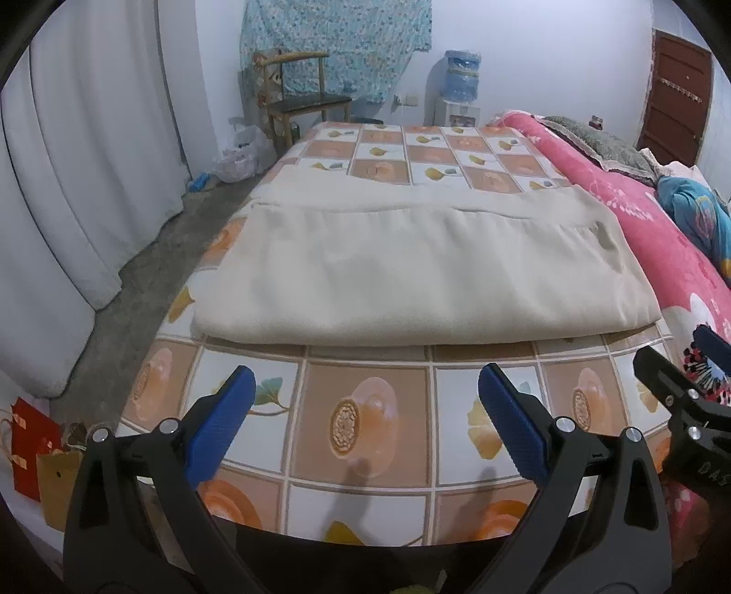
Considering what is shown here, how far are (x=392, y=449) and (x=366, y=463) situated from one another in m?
0.021

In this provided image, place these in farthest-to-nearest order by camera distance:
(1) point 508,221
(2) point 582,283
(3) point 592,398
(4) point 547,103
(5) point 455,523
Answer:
(4) point 547,103 → (1) point 508,221 → (2) point 582,283 → (3) point 592,398 → (5) point 455,523

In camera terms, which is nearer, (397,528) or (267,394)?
(397,528)

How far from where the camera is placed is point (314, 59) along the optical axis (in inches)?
57.25

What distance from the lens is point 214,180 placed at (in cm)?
151.4

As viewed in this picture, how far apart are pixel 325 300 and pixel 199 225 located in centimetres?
130.2

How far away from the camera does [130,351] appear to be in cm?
72.7

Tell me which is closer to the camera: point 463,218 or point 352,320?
point 352,320

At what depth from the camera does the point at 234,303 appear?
0.736 ft

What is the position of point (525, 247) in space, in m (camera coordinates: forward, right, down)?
(0.245, 0.157, -0.043)

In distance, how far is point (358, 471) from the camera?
160 millimetres

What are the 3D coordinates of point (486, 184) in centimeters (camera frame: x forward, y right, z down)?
(41.8, 19.9, -17.7)

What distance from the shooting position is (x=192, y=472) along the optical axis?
0.054 metres

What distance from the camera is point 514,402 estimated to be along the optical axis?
82mm

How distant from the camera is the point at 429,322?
202 millimetres

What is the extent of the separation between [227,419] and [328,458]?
0.363 ft

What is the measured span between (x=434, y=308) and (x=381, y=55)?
6.845 ft
